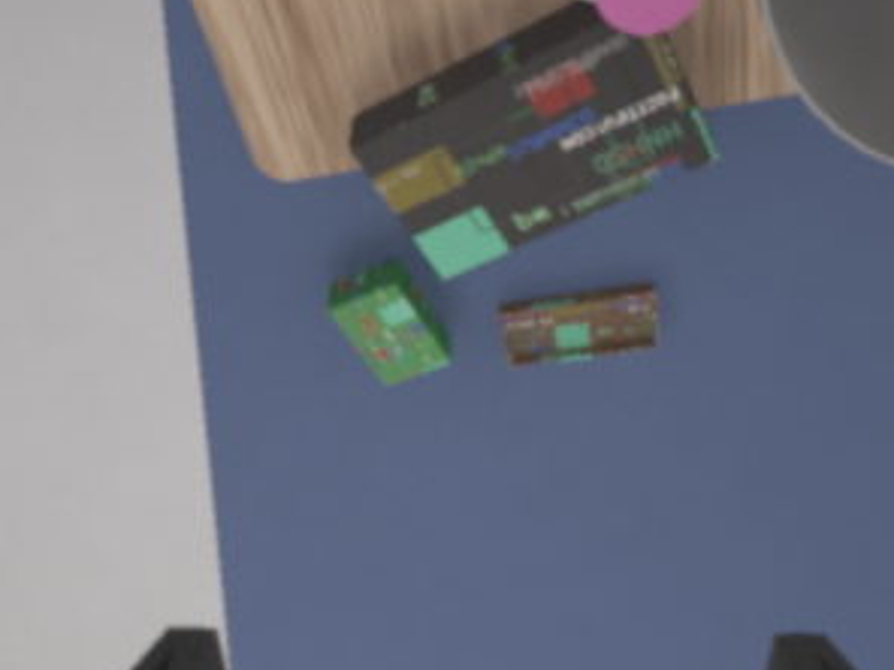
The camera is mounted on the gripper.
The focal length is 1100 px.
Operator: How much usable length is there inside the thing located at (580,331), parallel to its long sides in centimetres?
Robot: 8.4
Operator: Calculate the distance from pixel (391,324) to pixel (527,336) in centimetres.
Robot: 8.6
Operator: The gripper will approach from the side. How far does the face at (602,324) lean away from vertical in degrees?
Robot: 90
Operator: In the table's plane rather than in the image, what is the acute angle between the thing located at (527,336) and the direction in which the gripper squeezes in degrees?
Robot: 9
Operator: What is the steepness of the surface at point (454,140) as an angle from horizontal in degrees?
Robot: 0
